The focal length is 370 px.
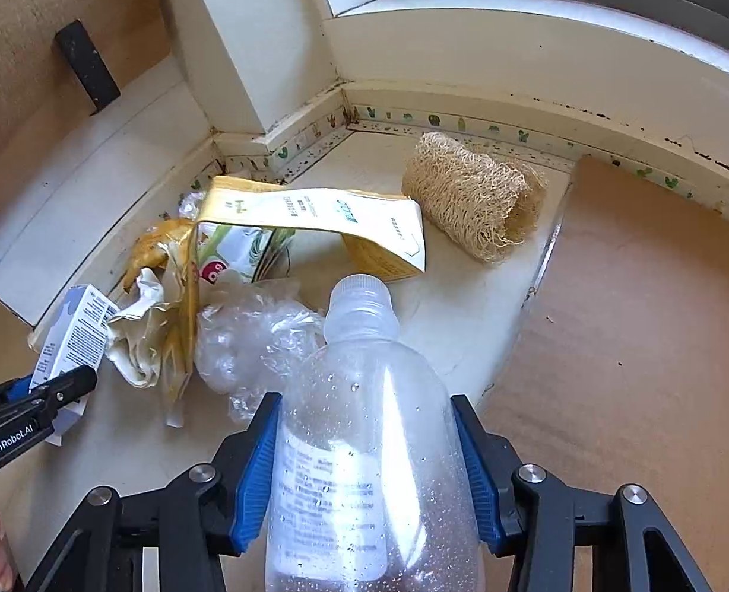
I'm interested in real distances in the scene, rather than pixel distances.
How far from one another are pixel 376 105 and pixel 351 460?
327 millimetres

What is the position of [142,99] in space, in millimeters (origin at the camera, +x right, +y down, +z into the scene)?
(-205, -187, 273)

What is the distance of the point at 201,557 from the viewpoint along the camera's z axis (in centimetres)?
5.0

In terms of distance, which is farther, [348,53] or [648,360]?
[348,53]

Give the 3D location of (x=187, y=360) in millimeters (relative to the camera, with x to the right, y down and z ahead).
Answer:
(-99, 36, 193)

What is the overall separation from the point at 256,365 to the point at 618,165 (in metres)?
0.282

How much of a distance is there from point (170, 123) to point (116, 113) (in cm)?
6.1

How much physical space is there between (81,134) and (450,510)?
1.199 feet

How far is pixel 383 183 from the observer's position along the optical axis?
28.5cm

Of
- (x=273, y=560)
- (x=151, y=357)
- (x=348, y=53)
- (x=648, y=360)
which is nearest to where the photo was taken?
(x=273, y=560)

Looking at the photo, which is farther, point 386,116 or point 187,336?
point 386,116

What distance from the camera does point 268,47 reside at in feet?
0.867

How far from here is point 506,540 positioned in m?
0.061

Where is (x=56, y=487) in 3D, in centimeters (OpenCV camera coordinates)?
(-22.6, 13.8, 17.9)

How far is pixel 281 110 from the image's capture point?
0.306 meters

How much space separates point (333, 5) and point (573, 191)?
0.266m

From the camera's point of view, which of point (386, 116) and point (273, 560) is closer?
point (273, 560)

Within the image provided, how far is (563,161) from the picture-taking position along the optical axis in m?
0.252

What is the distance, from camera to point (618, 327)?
0.156m

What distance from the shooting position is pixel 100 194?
0.276 meters

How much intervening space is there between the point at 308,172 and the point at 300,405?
10.15 inches

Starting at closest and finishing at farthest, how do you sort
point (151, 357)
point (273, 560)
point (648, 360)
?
point (273, 560)
point (648, 360)
point (151, 357)

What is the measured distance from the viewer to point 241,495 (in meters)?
0.070
